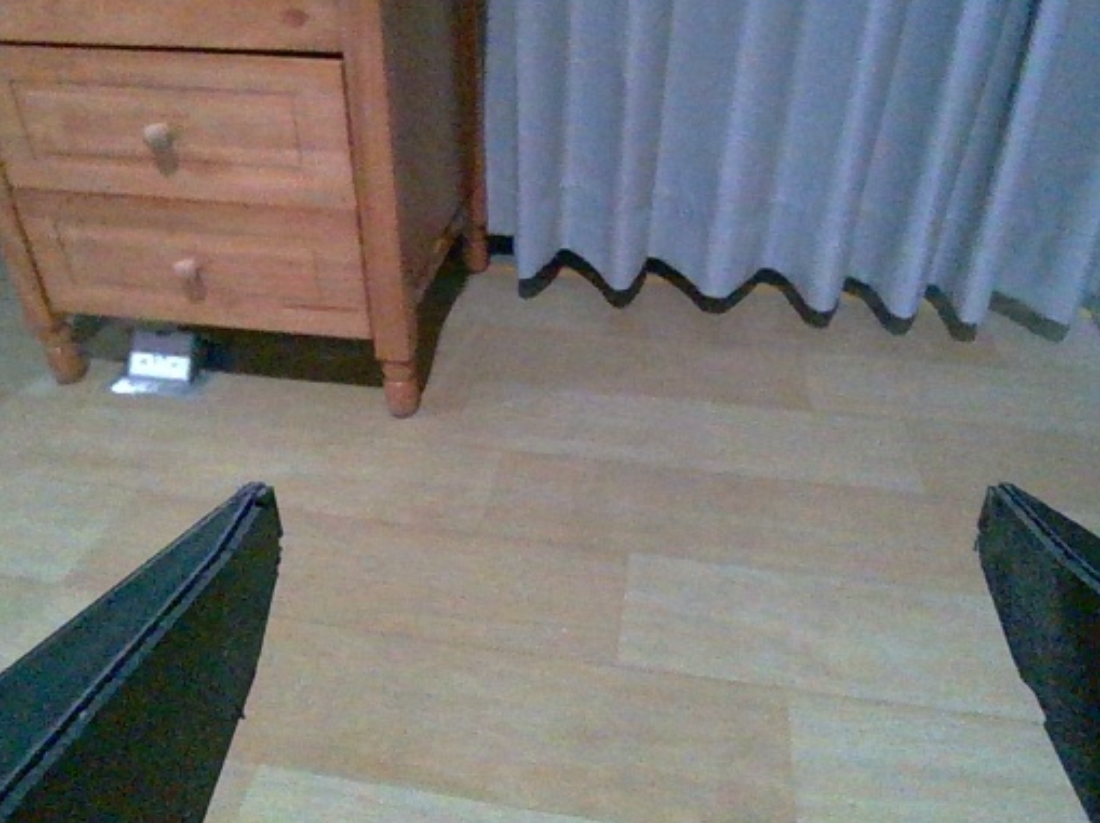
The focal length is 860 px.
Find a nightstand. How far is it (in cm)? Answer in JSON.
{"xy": [219, 109], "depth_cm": 78.9}
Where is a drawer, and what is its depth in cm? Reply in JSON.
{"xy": [167, 124], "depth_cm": 80.4}
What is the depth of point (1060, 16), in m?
0.862
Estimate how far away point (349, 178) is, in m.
0.801
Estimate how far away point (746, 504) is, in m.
0.881
